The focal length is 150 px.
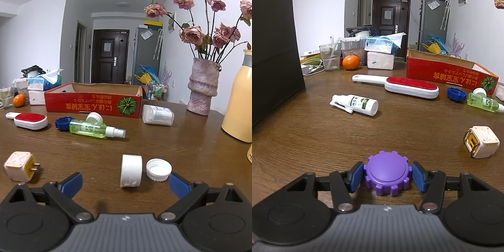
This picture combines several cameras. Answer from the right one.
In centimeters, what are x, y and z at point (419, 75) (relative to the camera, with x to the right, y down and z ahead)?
(12.8, -15.8, 41.6)

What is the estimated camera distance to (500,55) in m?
0.820

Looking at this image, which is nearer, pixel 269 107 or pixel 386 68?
pixel 269 107

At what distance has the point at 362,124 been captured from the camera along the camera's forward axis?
241 millimetres

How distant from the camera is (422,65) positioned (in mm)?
395

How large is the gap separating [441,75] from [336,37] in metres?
2.628

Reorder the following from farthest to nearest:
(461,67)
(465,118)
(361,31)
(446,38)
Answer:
(446,38)
(361,31)
(461,67)
(465,118)

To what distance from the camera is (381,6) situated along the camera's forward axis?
338.2cm

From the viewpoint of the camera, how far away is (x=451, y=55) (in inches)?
67.05

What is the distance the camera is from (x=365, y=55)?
522 mm

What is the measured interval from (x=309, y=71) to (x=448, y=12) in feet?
9.928

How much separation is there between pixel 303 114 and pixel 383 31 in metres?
4.700

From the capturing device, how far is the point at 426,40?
8.049 feet

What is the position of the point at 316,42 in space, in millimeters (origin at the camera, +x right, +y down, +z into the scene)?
(-1250, -1663, 2370)

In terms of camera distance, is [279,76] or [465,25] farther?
[465,25]

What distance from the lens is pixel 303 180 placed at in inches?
3.31

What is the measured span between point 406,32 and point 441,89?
177.84 inches

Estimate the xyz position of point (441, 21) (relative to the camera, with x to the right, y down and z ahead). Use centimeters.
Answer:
(122.7, -214.9, 217.4)

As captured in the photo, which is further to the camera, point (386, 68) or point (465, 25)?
point (465, 25)

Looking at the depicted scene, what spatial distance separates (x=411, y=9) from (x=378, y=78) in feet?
15.236

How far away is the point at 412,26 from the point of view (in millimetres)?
3643

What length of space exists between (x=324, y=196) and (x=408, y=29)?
15.915ft

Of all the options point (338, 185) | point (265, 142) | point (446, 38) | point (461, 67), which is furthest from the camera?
point (446, 38)
